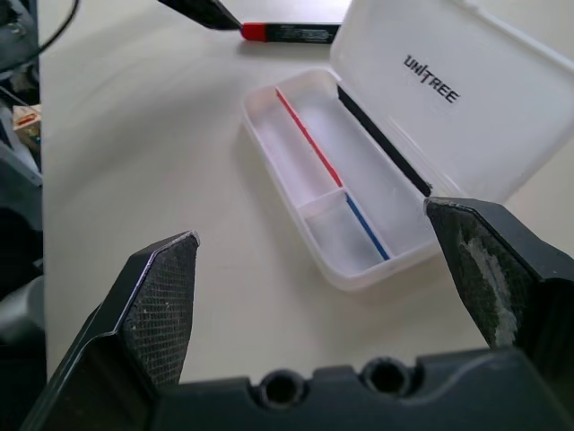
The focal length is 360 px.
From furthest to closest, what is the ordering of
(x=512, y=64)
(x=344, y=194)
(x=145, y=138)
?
(x=145, y=138) > (x=344, y=194) > (x=512, y=64)

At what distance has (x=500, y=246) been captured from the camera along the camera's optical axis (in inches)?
2.70

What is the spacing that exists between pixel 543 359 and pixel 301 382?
44 millimetres

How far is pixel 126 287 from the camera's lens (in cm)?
6.9

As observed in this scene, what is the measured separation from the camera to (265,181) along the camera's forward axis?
261 mm

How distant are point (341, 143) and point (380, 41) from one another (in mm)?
81

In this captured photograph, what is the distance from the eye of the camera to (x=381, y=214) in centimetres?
23.5

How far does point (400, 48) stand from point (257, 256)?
0.18 metres

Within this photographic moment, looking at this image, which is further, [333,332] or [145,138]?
[145,138]

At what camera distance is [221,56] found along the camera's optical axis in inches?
14.27

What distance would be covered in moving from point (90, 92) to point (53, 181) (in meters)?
0.12

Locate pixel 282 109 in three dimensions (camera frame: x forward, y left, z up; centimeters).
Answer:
(30.2, 0.0, 9.0)

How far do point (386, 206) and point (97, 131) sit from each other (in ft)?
0.84

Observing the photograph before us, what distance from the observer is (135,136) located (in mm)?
305

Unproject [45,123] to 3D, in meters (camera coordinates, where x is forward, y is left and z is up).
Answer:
(0.329, 0.222, 0.086)

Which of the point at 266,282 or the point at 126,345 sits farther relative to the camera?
the point at 266,282

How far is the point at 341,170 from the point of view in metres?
0.26

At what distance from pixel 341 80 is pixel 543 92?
0.516 feet

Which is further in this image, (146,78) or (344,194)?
(146,78)

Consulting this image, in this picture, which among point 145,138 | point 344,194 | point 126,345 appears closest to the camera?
point 126,345

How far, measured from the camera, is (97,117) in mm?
326

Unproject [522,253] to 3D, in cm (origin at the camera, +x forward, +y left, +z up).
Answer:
(6.4, -4.4, -0.7)

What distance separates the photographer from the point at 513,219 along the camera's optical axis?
74 mm
